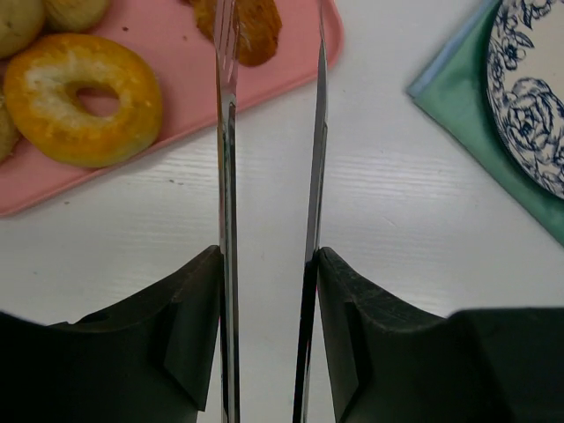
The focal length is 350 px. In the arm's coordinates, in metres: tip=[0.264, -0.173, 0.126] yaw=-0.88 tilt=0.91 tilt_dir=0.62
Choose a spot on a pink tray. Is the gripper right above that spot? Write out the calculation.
Pink tray: at (159, 35)
Spot straight below the gripper: (263, 240)
Error right in the picture ≈ -0.075 m
Error up in the picture ≈ 0.151 m
Picture right, in the arm's axes = (cos(yaw), sin(yaw)) = (cos(-0.88), sin(-0.88)) = (0.637, -0.771)
Picture up, in the arm's axes = (-sin(yaw), cos(yaw)) = (0.771, 0.637)
Move = error right * picture right + error up * picture up = -0.075 * (0.637, -0.771) + 0.151 * (0.771, 0.637) = (0.069, 0.154) m
Target = tip + move = (0.264, -0.173) + (0.069, 0.154) = (0.333, -0.019) m
Length of the move = sqrt(0.069^2 + 0.154^2) = 0.169 m
Lined up (within 0.02 m)? 0.169 >= 0.02, so no
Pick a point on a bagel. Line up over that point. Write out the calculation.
Bagel: at (84, 96)
Spot straight below the gripper: (263, 240)
Error right in the picture ≈ -0.127 m
Error up in the picture ≈ 0.104 m
Picture right, in the arm's axes = (cos(yaw), sin(yaw)) = (cos(-0.88), sin(-0.88)) = (0.637, -0.771)
Picture up, in the arm's axes = (-sin(yaw), cos(yaw)) = (0.771, 0.637)
Move = error right * picture right + error up * picture up = -0.127 * (0.637, -0.771) + 0.104 * (0.771, 0.637) = (-0.001, 0.164) m
Target = tip + move = (0.264, -0.173) + (-0.001, 0.164) = (0.263, -0.009) m
Length of the move = sqrt((-0.001)^2 + 0.164^2) = 0.164 m
Lined up before moving (within 0.02 m)? 0.164 >= 0.02, so no
